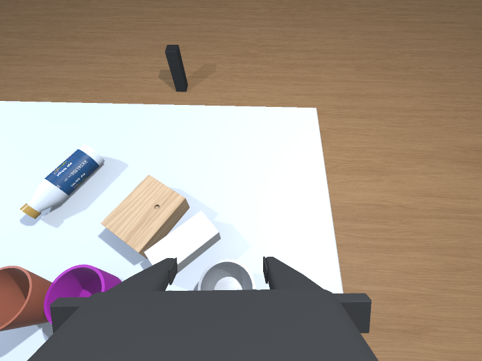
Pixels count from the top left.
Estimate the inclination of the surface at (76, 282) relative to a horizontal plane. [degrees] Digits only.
89

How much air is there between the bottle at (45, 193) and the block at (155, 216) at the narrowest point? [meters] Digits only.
0.115

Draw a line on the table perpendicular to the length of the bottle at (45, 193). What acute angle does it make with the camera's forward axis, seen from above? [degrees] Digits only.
59

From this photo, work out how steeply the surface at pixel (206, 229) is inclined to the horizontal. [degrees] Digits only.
0

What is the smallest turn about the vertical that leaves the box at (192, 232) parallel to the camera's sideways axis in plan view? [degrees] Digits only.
40

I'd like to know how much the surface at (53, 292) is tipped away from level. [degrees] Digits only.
89

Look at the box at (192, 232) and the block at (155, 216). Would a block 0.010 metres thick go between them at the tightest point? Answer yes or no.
no

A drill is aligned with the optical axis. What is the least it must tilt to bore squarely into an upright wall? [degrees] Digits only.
60

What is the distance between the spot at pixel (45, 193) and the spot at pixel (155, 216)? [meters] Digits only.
0.214

